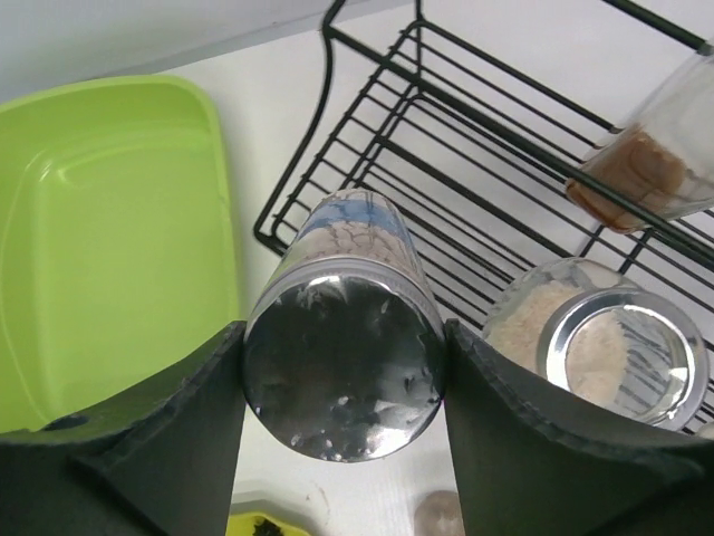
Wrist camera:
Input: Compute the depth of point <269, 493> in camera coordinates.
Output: 47.4 cm
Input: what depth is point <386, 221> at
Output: 17.0 cm
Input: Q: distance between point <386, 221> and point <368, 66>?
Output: 37.0 cm
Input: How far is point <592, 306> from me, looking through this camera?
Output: 21.6 cm
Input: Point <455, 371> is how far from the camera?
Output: 12.0 cm
